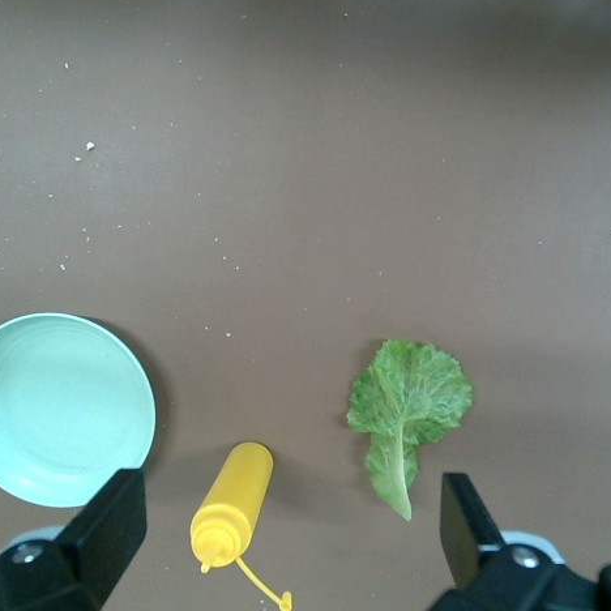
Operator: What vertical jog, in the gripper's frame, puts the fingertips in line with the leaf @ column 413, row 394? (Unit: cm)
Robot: Down: 7.1 cm
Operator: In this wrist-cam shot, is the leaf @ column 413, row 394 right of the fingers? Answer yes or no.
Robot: Yes
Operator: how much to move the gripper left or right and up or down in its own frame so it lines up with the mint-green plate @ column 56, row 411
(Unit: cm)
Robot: Left: 26.9 cm, then down: 9.6 cm
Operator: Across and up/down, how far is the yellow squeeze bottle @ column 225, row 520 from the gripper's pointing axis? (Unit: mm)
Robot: Left: 66 mm, then down: 128 mm
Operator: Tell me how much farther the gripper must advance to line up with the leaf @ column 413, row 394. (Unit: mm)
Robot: About 324 mm
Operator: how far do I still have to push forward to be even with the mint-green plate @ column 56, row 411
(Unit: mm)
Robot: About 347 mm
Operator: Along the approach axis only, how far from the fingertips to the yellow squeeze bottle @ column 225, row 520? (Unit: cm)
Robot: About 19.8 cm
